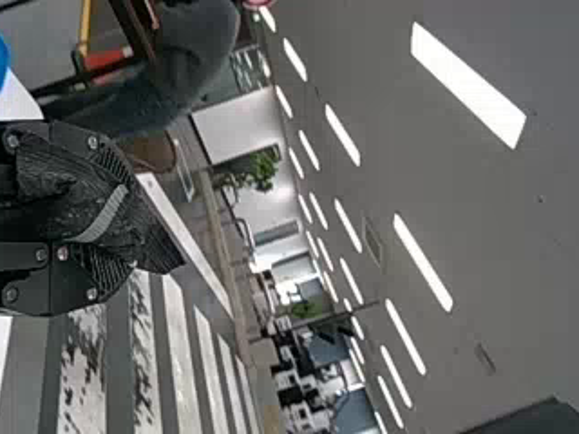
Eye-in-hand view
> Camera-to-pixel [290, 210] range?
Around 9.24 m
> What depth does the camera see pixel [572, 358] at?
Around 2.71 m
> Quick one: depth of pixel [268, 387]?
Around 7.22 m
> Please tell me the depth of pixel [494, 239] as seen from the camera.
Around 3.14 m
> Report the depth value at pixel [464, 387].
Around 4.83 m
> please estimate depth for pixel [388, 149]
Around 4.72 m
